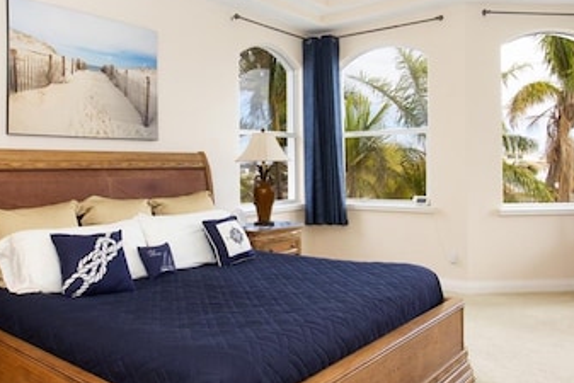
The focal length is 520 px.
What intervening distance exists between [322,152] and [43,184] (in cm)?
313

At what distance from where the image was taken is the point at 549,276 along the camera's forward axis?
5296 mm

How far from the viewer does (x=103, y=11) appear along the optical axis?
3.72 m

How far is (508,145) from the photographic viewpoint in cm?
549

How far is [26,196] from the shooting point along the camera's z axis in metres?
3.16

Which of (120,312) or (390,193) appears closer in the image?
(120,312)

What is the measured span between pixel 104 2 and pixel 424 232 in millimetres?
3694

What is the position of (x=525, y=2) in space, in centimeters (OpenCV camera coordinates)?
(227, -181, 502)

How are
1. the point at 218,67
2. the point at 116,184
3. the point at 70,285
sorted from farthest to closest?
the point at 218,67
the point at 116,184
the point at 70,285

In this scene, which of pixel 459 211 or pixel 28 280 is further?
pixel 459 211

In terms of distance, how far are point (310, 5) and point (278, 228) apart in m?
2.35

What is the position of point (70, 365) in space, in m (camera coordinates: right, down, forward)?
(-0.85, 0.68, 2.03)

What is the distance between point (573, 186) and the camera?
18.1 ft

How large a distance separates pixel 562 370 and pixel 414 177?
8.76 ft

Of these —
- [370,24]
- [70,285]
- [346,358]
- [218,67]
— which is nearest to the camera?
[346,358]

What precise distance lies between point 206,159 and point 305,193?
1.62m

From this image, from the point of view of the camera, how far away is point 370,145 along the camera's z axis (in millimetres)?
5877

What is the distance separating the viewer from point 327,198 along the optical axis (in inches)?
224

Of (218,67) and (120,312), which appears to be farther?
(218,67)

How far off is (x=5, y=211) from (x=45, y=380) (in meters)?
1.19

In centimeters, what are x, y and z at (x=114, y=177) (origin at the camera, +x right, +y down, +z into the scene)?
(-125, -10, 369)

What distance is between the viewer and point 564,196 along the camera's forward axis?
5.52m

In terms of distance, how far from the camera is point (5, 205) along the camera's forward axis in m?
3.06
